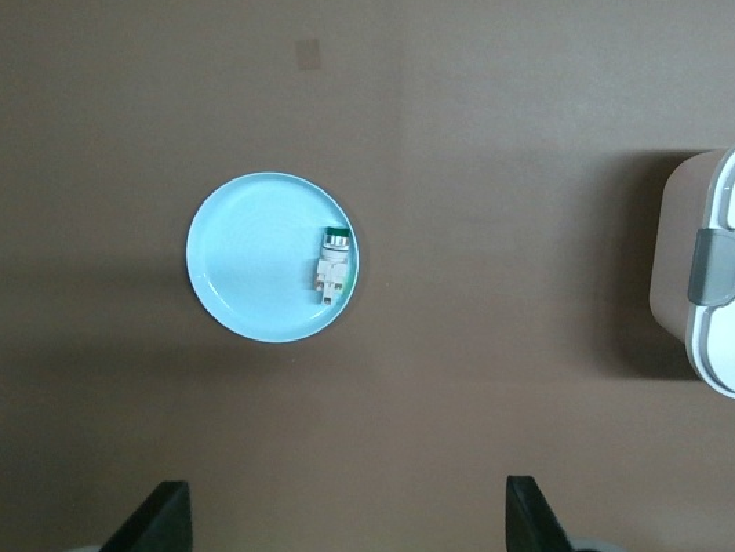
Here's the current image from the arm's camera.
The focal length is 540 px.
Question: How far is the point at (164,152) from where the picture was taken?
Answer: roughly 22.6 inches

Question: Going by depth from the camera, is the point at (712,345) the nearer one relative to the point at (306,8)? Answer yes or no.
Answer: yes

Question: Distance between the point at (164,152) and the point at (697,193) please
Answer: roughly 20.5 inches

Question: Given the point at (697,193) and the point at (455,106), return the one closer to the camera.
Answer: the point at (697,193)

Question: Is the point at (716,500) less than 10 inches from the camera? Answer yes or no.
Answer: no

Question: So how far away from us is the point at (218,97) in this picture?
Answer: roughly 22.1 inches

